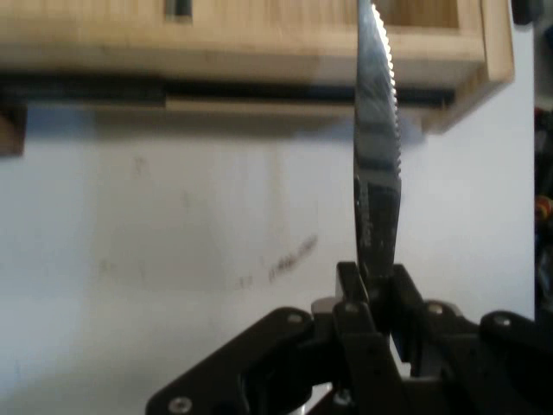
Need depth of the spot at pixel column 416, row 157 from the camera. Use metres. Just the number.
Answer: 0.389
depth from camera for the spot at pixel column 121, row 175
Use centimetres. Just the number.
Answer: 36.3
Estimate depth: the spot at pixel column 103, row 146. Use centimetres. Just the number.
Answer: 36.5
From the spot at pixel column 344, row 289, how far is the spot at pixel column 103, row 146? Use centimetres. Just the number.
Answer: 25.5
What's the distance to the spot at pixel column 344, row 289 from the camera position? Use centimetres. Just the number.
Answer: 16.5
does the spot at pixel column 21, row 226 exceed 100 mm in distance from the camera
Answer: Yes
